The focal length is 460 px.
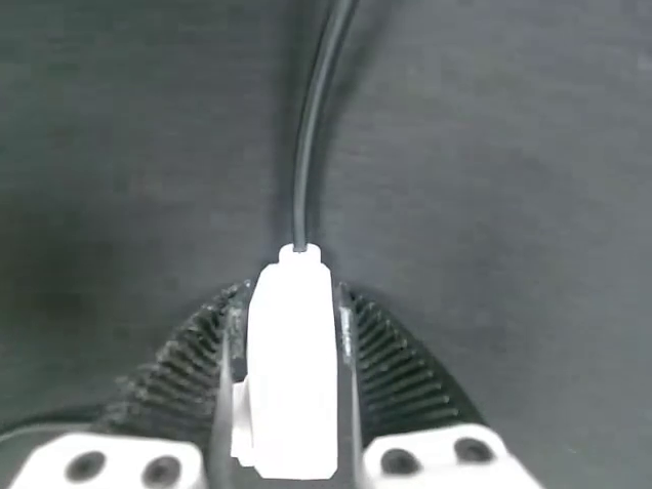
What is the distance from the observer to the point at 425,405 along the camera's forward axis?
0.092m

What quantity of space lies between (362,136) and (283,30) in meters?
0.030

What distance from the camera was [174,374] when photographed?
9.7 centimetres

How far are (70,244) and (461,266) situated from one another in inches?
4.05

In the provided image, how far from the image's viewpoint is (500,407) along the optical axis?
152mm

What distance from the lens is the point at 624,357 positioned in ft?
0.495

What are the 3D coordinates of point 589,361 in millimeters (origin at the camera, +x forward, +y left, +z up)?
(150, -83, -37)

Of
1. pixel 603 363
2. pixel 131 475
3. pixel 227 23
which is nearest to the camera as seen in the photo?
pixel 131 475

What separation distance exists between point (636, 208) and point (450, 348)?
65 mm

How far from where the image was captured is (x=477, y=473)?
0.253 feet

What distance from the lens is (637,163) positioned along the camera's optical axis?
126 millimetres

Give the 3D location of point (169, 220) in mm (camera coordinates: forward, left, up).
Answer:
(117, 39, 6)

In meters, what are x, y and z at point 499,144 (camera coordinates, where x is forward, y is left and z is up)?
(0.119, -0.044, 0.026)

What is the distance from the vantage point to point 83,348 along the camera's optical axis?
0.412ft

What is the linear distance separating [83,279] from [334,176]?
69 millimetres

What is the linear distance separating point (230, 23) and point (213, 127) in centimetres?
2.3

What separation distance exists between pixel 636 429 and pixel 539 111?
0.396 feet

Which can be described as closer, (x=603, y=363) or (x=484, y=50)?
(x=484, y=50)

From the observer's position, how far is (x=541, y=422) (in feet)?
0.513

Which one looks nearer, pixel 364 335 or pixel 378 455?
pixel 378 455

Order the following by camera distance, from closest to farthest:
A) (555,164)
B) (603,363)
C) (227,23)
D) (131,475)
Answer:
(131,475) → (227,23) → (555,164) → (603,363)

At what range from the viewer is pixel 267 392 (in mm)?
113
